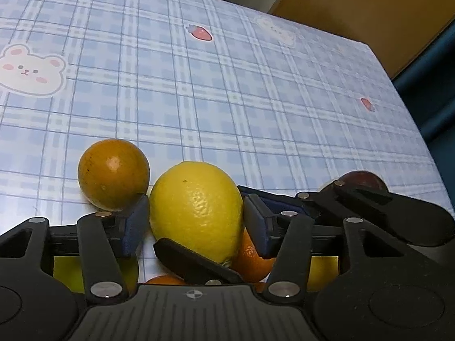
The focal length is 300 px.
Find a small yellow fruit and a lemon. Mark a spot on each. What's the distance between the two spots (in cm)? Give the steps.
Small yellow fruit: pixel (112, 170), depth ~ 15.2 cm
Lemon: pixel (195, 199), depth ~ 14.2 cm
Offset in the image plane ~ 4.5 cm
Depth offset = 15.2 - 14.2 = 1.0 cm
Straight-line distance = sqrt(offset in the image plane**2 + depth offset**2) = sqrt(4.5**2 + 1.0**2) = 4.6 cm
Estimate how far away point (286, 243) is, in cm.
8.1
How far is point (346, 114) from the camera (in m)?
0.340
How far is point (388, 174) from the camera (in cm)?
31.3
